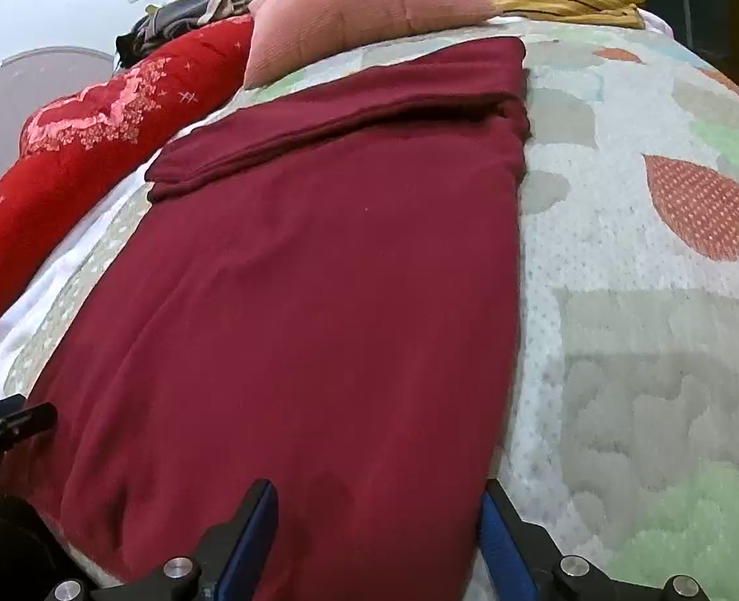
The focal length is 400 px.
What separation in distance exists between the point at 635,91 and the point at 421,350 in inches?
12.50

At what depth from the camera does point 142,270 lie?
0.287 meters

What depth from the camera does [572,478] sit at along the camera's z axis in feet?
0.346

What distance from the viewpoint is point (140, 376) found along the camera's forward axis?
196 mm

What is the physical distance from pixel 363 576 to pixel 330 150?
0.882 ft

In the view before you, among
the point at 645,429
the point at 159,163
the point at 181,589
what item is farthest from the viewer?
the point at 159,163

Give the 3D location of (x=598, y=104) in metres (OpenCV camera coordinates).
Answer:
(0.174, -0.164, 0.251)

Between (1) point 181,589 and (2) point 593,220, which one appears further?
(2) point 593,220

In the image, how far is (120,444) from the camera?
0.540ft

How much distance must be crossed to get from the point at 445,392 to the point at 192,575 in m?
0.095

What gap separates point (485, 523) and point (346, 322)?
9.9 cm

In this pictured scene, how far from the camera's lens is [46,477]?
18.0cm

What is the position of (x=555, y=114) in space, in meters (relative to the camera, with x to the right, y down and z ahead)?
(0.135, -0.146, 0.254)

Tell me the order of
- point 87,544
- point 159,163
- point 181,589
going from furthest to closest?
point 159,163, point 87,544, point 181,589

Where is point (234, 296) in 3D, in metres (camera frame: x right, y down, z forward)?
(-0.073, -0.004, 0.212)

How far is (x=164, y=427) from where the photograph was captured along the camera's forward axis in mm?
167

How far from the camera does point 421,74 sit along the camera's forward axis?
31.4 centimetres

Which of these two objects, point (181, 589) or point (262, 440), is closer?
point (181, 589)

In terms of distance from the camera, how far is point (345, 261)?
7.70 inches

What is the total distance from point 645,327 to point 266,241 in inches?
8.04

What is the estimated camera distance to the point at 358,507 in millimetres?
114

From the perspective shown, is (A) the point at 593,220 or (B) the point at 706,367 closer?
(B) the point at 706,367

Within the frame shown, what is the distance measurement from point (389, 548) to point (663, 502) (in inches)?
3.54
